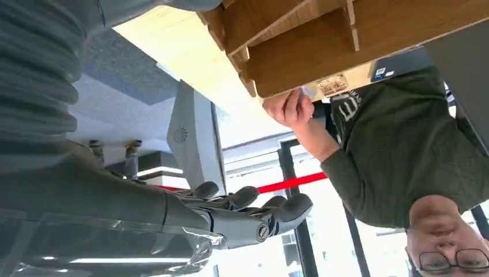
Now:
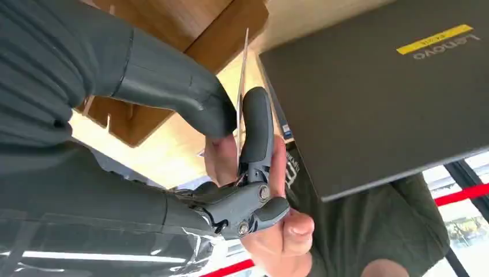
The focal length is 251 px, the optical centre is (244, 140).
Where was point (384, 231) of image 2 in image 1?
[443, 170]
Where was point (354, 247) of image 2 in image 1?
[410, 182]
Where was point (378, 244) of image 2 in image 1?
[435, 181]
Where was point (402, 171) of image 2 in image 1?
out of view
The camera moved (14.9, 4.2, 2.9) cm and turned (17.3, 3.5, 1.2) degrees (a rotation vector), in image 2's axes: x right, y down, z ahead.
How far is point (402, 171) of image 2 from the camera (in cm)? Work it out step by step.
In image 1: out of view, so can't triangulate
Depth by eye ≈ 17.3 cm
